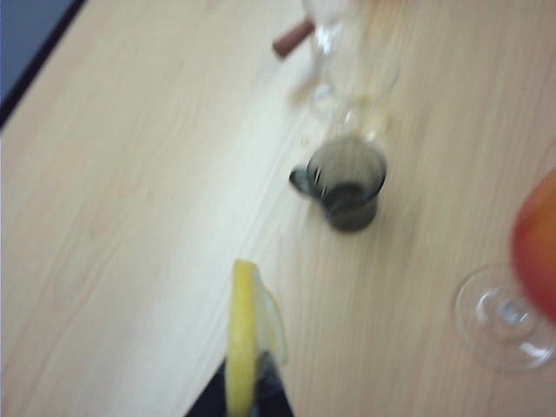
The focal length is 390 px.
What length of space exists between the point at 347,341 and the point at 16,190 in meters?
0.382

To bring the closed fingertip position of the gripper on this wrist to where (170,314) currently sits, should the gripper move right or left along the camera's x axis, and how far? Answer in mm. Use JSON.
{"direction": "left", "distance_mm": 89}

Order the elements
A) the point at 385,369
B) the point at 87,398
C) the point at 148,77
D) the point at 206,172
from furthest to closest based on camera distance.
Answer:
the point at 148,77, the point at 206,172, the point at 87,398, the point at 385,369

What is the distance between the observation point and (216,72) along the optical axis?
44.5cm

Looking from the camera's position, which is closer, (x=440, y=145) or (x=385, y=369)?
(x=385, y=369)

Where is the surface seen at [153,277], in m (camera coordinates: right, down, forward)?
(-0.120, 0.062, 0.358)

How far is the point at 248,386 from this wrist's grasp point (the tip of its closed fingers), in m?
0.014

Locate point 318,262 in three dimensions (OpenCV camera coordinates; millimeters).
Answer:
(28, 45, 334)

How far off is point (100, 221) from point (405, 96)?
12.76 inches

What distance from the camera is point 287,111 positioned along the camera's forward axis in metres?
0.405

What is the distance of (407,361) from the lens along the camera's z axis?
0.291 meters

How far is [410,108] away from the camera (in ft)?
1.243

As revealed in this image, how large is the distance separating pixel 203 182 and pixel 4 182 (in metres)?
0.235

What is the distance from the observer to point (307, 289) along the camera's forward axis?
0.327 meters

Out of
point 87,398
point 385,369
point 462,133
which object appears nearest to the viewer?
point 385,369

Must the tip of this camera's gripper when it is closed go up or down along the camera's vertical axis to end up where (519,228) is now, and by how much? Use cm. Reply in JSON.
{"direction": "up", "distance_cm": 2.9}

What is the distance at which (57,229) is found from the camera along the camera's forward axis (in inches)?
15.72

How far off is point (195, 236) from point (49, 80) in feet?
1.008

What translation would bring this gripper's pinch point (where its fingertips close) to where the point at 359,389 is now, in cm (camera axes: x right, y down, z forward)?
(6.3, 9.4, 19.5)

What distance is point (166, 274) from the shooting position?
0.356 meters

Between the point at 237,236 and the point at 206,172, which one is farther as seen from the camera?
the point at 206,172

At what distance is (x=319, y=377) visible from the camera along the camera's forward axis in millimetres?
298

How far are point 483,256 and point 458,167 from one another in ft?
0.268

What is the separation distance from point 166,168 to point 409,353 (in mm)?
284

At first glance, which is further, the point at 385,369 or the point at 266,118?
the point at 266,118

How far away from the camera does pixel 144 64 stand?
47.3 centimetres

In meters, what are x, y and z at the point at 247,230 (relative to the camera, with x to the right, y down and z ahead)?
(-0.035, 0.019, 0.359)
